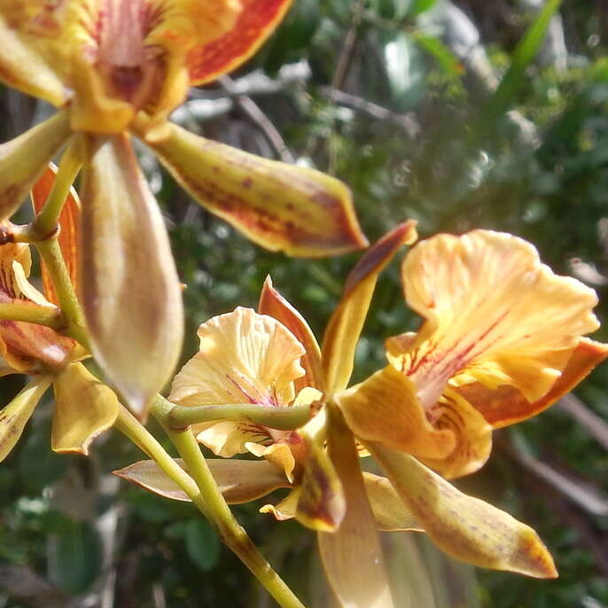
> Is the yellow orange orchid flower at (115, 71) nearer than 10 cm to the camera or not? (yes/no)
no
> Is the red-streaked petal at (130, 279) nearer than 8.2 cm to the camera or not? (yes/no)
no
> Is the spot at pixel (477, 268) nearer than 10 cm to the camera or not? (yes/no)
no
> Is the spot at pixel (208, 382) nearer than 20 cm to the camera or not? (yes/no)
yes
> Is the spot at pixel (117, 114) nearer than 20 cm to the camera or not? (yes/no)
yes
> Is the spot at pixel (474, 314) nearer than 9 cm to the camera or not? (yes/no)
no
